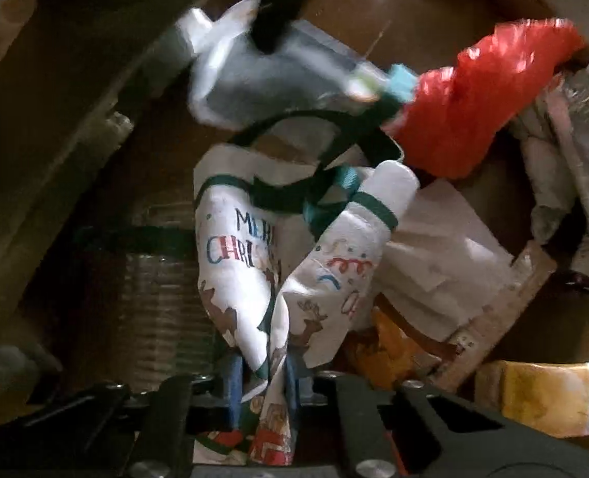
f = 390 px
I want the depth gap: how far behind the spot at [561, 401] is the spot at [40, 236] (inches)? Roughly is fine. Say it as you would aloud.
Two inches.

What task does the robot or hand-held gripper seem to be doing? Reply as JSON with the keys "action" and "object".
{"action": "picking up or handling", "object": "white bag with a festive print"}

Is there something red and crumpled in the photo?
Yes, there is a crumpled red item near the top right.

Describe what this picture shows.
A dark gripper is at a white Christmas-themed bag with green straps, surrounded by assorted wrappers, plastic and paper on a dark brown surface.

